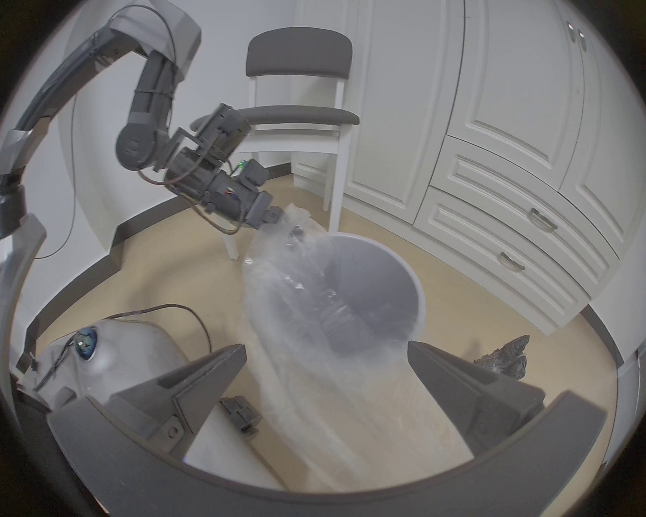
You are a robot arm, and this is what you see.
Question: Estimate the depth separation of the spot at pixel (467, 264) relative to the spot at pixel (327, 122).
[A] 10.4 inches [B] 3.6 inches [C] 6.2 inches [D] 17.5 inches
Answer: A

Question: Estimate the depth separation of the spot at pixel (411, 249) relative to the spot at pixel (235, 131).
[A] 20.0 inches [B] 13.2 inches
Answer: A

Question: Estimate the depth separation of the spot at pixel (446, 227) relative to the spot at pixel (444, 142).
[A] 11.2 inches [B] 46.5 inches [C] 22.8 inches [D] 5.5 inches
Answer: D

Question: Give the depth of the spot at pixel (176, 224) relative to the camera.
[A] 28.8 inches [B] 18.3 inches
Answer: A

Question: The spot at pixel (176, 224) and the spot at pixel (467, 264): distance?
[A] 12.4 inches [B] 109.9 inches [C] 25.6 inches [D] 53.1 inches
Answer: D

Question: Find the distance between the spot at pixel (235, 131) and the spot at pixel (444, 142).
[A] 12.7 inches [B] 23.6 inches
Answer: B

